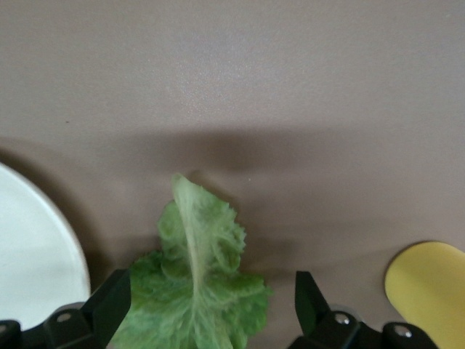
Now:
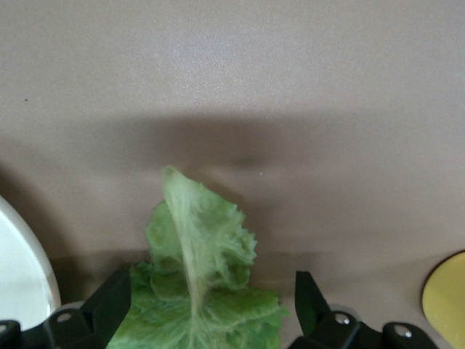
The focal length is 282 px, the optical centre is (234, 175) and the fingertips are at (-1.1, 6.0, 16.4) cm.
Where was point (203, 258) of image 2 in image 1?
[203, 245]
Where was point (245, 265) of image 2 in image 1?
[236, 253]
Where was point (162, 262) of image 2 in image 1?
[170, 250]
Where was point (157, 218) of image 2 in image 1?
[167, 214]
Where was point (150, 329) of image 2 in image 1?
[160, 304]
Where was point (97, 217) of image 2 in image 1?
[119, 214]
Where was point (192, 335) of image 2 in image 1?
[193, 310]
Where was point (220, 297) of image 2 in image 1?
[217, 279]
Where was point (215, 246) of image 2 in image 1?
[212, 236]
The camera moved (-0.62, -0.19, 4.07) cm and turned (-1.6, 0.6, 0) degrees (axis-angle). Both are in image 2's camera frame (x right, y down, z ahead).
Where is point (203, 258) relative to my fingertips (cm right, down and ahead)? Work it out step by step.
In image 1: (203, 245)
Lens distortion: small
Corrected for the turn = (203, 245) rotated by (1.6, -0.6, 0) degrees = (200, 237)
Parallax in y = 237 - 258 = -21 px
Pixels from centre = 237 - 175 = 62 px
Depth = (focal length * move down - pixels from centre * move ahead) / parallax = (282 * (-0.19) - 62 * 4.07) / (-21) = (-53.58 - 252.34) / (-21) = -305.92 / (-21) = 14.6 cm
Right of the camera = (x - centre x) * depth / focal length = (203 - 234) * 14.6 / 282 = -1.6 cm
Down from the camera = (y - centre y) * depth / focal length = (258 - 175) * 14.6 / 282 = 4.3 cm
From the fingertips = (right, down, depth) - fingertips = (-1.6, 4.3, 14.6) - (-1.1, 6.0, 16.4) = (-0.5, -1.7, -1.8) cm
Between the fingers? no
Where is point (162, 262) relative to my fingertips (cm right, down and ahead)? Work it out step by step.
In image 1: (170, 250)
Lens distortion: small
Corrected for the turn = (170, 250) rotated by (1.6, -0.6, 0) degrees = (167, 242)
Parallax in y = 242 - 262 = -20 px
Pixels from centre = 242 - 175 = 67 px
Depth = (focal length * move down - pixels from centre * move ahead) / parallax = (282 * (-0.19) - 67 * 4.07) / (-20) = (-53.58 - 272.69) / (-20) = -326.27 / (-20) = 16.3 cm
Right of the camera = (x - centre x) * depth / focal length = (162 - 234) * 16.3 / 282 = -4.2 cm
Down from the camera = (y - centre y) * depth / focal length = (262 - 175) * 16.3 / 282 = 5.0 cm
From the fingertips = (right, down, depth) - fingertips = (-4.2, 5.0, 16.3) - (-1.1, 6.0, 16.4) = (-3.1, -1.0, -0.1) cm
Between the fingers? maybe
